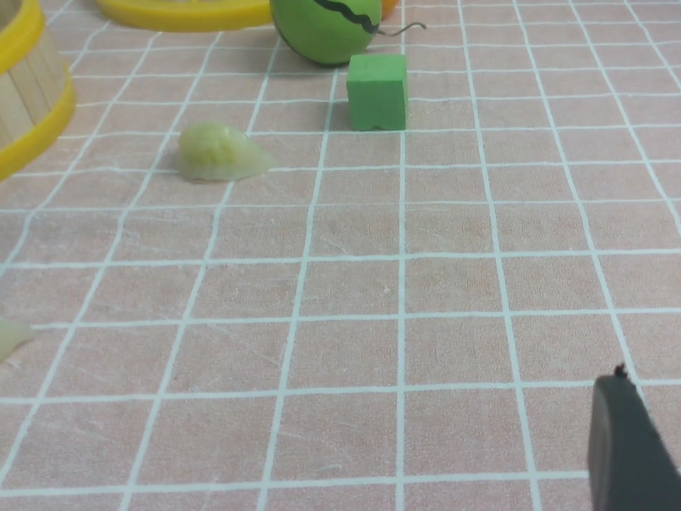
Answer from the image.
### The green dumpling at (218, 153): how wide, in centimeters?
~3.2 cm

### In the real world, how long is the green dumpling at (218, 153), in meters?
~0.051 m

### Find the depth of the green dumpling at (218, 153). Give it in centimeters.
~37.1 cm

